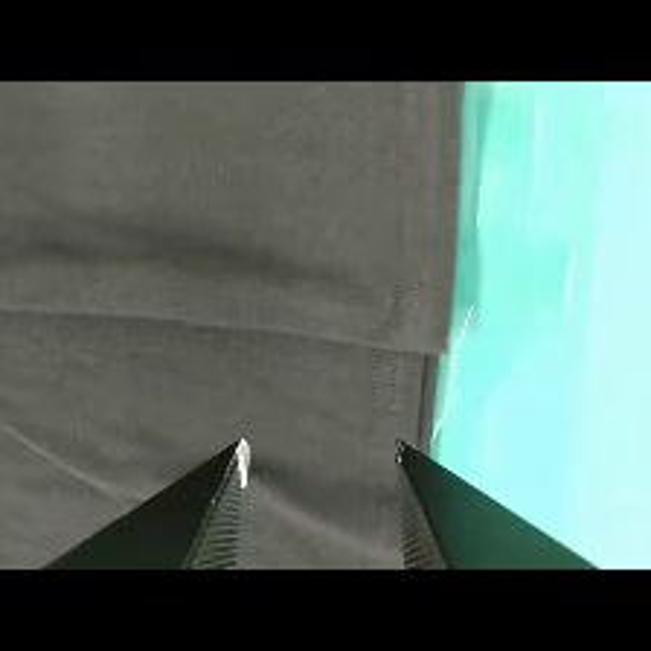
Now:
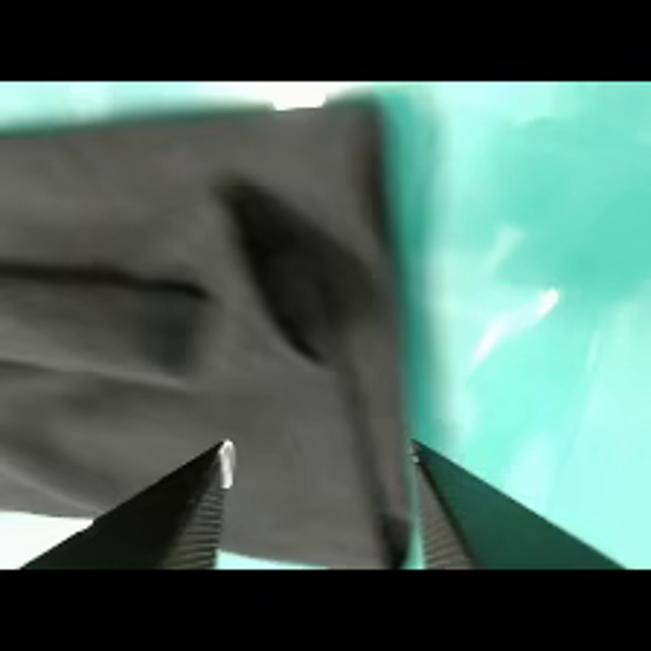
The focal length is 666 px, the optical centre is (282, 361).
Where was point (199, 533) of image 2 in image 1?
on the gripper
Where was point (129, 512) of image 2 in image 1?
on the gripper
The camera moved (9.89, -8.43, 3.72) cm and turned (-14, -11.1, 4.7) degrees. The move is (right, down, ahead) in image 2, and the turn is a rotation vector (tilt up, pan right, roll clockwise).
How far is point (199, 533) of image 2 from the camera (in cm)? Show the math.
Match in image 1: it moves with the camera, so can't triangulate
Estimated depth ≈ 13.5 cm
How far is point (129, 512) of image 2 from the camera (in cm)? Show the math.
Match in image 1: it moves with the camera, so can't triangulate
Estimated depth ≈ 12.4 cm
